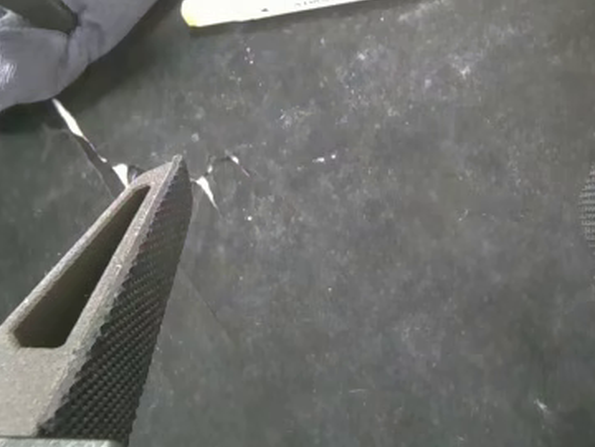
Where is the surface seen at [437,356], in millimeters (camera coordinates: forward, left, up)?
(195, -52, -49)

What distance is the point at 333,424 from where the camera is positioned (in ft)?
0.65

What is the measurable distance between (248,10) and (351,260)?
14.9 centimetres

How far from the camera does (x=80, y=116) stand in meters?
0.30

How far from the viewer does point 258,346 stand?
220 millimetres

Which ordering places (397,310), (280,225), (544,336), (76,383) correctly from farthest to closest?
(280,225), (397,310), (544,336), (76,383)

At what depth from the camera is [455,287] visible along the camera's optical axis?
0.662ft

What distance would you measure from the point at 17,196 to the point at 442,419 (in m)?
0.24

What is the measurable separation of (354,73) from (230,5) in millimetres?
82

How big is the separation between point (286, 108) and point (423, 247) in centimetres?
9.8

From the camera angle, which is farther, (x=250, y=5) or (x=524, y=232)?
(x=250, y=5)

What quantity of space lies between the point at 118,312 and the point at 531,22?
222mm

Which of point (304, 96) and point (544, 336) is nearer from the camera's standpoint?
point (544, 336)

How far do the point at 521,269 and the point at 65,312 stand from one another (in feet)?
0.53

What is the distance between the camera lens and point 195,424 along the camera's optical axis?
0.711 ft

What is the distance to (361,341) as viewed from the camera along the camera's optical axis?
0.678ft

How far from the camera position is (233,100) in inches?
10.70

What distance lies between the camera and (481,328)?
19.3 cm

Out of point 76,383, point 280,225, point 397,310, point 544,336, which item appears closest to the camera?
point 76,383

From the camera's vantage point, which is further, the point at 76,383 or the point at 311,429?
the point at 311,429

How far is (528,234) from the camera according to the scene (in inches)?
7.85

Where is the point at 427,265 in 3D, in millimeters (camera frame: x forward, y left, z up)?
(208, -51, -17)

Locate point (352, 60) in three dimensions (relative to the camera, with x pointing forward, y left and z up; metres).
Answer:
(0.257, -0.027, 0.079)
